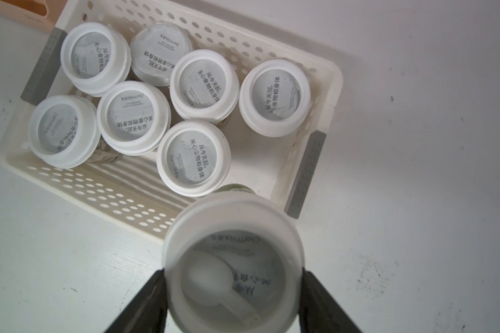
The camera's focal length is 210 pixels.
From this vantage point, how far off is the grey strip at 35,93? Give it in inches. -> 8 in
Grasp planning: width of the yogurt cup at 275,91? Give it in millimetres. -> 69 mm
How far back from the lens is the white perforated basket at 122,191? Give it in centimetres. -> 27 cm
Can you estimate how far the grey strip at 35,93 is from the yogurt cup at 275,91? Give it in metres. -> 0.25 m
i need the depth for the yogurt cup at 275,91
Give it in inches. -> 8 in
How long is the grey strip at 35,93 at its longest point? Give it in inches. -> 3 in
